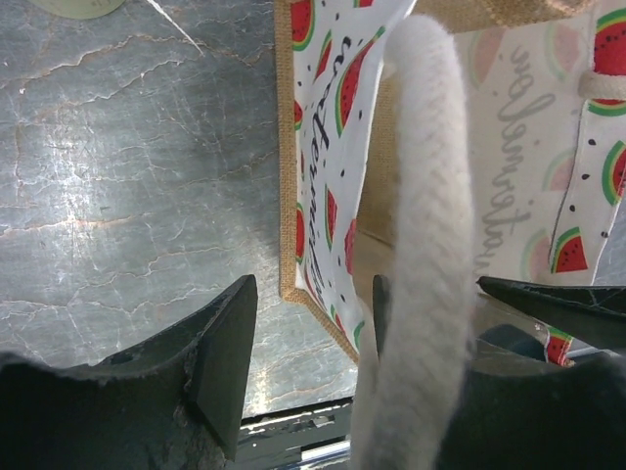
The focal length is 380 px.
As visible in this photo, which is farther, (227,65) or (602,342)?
(227,65)

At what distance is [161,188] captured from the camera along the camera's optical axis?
253mm

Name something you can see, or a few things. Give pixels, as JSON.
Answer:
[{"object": "cream handle", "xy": [431, 244]}]

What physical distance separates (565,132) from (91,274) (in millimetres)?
313

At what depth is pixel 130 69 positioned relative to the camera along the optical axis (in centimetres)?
22.6

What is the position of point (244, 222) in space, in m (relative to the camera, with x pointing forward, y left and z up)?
(0.281, 0.055, 0.009)

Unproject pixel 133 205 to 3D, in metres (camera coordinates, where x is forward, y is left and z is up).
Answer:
(0.249, 0.122, 0.019)

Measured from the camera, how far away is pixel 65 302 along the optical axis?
0.824ft

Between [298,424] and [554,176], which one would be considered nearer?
[554,176]

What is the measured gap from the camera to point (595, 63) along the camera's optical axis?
207 mm

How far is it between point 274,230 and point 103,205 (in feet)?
0.382

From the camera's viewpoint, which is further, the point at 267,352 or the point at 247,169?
the point at 267,352

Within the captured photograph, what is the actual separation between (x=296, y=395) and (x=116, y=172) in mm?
241

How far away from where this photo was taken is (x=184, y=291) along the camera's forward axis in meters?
0.280

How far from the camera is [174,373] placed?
64mm

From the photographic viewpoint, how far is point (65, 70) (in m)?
0.215

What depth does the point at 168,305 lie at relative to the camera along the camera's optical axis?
0.279m

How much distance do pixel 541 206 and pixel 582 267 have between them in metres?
0.045
